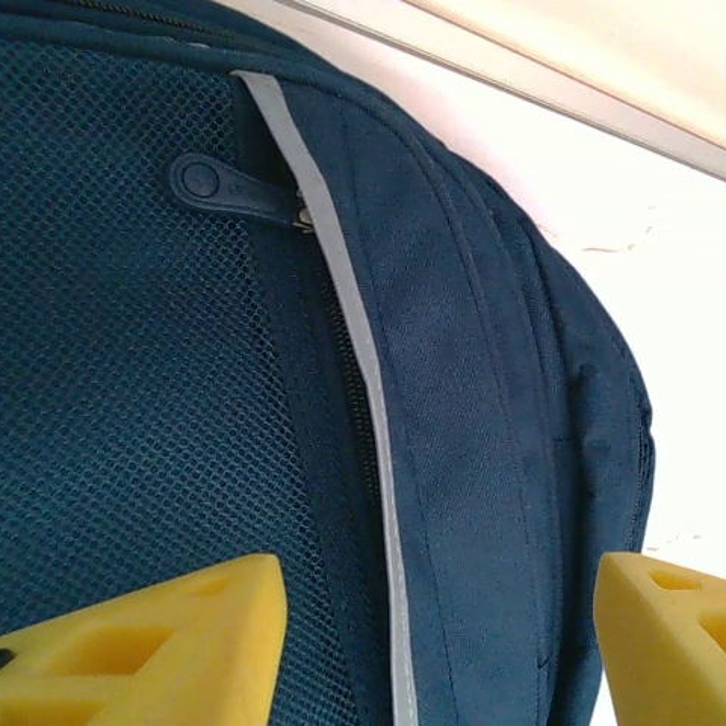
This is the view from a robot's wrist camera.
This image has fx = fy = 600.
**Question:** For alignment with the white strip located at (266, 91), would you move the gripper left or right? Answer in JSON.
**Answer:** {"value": "left"}

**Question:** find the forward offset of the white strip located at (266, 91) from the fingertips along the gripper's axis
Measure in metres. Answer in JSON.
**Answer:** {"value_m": 0.085}

